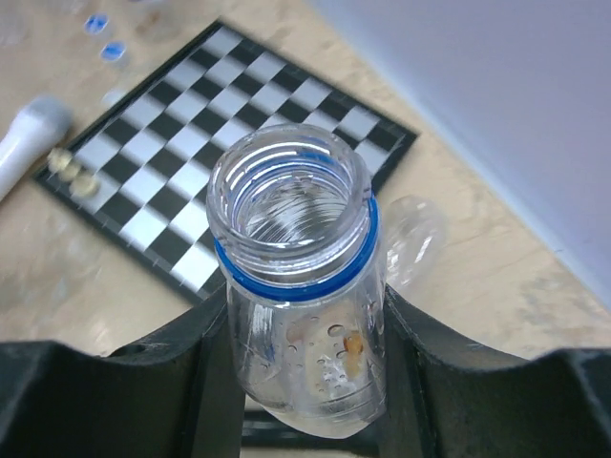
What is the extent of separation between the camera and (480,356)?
6.7 cm

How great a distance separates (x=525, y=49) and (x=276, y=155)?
14.38 inches

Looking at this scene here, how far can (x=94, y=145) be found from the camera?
1.377 ft

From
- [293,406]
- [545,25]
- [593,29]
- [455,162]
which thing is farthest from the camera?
[455,162]

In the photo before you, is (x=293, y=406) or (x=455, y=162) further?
(x=455, y=162)

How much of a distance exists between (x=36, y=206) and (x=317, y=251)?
440mm

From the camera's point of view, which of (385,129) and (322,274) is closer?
(322,274)

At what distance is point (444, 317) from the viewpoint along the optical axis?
394 mm

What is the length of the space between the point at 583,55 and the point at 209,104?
382 mm

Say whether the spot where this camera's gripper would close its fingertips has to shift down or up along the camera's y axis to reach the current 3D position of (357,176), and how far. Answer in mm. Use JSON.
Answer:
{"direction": "up", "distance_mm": 35}

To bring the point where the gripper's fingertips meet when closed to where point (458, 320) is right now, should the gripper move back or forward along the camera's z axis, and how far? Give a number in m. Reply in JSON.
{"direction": "forward", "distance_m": 0.244}

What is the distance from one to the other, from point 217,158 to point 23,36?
1.114ft

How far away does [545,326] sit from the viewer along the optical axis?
0.397 meters

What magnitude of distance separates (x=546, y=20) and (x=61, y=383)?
0.432 metres

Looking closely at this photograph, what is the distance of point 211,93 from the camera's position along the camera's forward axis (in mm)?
457

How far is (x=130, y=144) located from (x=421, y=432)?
17.41 inches

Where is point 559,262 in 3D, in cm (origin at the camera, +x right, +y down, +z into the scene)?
(28.3, 3.2, 42.6)

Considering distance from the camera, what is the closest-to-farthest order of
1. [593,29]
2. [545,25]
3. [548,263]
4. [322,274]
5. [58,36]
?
[322,274], [593,29], [545,25], [548,263], [58,36]

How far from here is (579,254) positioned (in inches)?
16.99

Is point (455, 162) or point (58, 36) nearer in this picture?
point (455, 162)

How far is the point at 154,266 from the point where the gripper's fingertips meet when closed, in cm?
27.4

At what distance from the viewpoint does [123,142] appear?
423 millimetres

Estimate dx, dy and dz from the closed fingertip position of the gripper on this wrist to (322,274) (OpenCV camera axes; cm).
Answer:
(0.4, -0.7, -4.9)

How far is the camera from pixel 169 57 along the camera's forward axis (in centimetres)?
50.1

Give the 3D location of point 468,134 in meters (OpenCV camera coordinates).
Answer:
(0.198, -0.128, 0.476)

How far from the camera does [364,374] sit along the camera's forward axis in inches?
4.83

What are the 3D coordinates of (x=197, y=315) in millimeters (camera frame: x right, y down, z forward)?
(-30, 21, 97)
